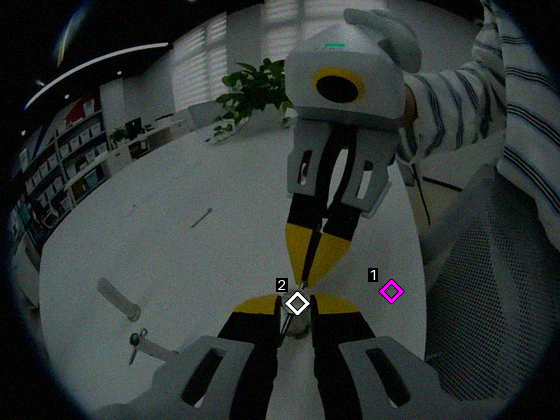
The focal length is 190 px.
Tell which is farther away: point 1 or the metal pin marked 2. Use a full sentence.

In this photo, of point 1 and the metal pin marked 2, the more distant one is point 1.

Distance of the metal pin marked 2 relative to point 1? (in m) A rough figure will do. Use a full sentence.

A straight line from point 1 to the metal pin marked 2 would be 0.13 m long.

